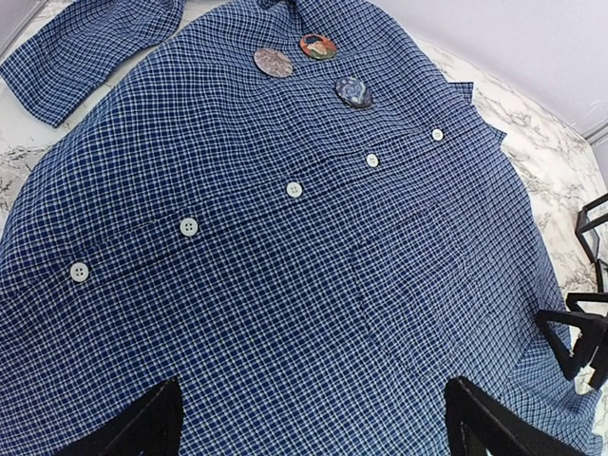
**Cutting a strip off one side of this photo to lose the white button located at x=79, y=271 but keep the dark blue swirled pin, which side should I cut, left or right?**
left

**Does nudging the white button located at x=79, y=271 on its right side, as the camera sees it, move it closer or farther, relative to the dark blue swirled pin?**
farther

